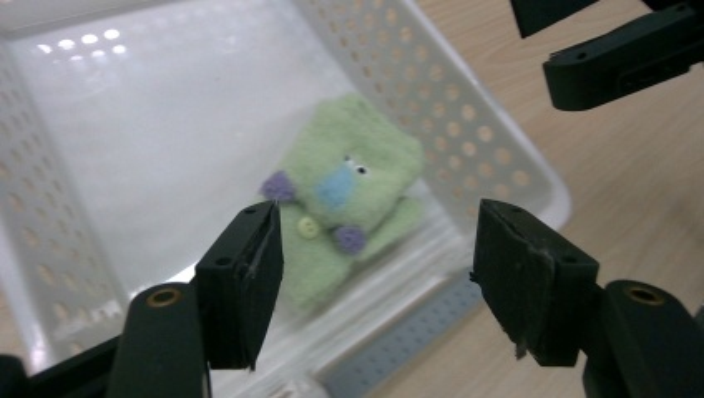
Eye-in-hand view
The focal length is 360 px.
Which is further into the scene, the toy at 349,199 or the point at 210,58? point at 210,58
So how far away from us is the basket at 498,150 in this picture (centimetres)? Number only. 18.7
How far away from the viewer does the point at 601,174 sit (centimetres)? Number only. 30.5
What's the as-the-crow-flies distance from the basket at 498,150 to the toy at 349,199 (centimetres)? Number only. 8.2
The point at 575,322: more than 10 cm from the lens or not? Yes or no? No
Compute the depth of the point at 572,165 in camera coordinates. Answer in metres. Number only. 0.302
